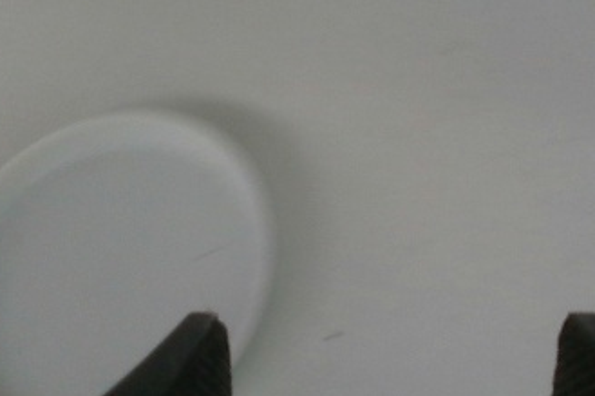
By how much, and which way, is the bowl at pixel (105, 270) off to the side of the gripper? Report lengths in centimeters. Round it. left 15
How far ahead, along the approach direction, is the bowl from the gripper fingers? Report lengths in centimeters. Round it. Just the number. 31
